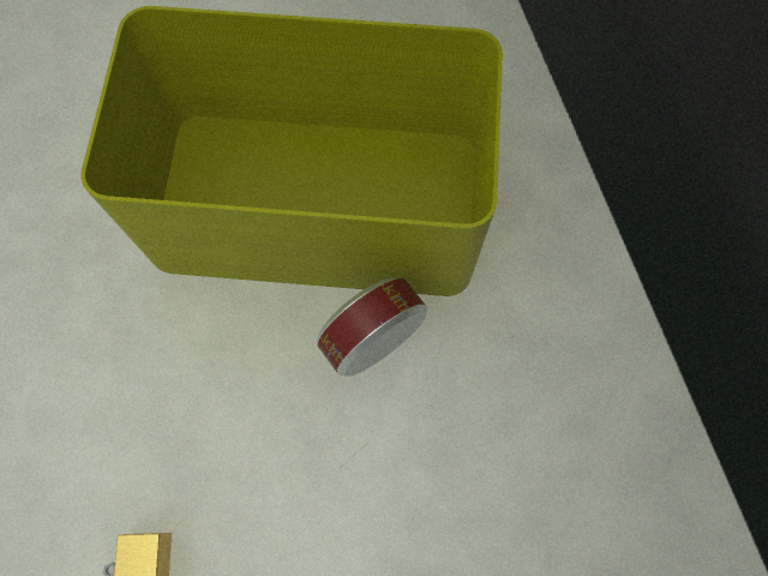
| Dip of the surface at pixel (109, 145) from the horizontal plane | 90 degrees |
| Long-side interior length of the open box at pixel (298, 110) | 27.2 centimetres |
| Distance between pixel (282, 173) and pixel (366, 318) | 19.6 centimetres |
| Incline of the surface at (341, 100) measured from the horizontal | 90 degrees |
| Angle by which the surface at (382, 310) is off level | 9 degrees |
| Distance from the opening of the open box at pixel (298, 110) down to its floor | 14.0 centimetres |
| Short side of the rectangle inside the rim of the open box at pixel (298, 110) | 15.2 centimetres |
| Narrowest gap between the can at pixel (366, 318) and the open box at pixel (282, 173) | 0.5 centimetres |
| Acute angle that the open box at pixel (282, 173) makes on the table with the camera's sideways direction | 5 degrees |
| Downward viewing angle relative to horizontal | 71 degrees |
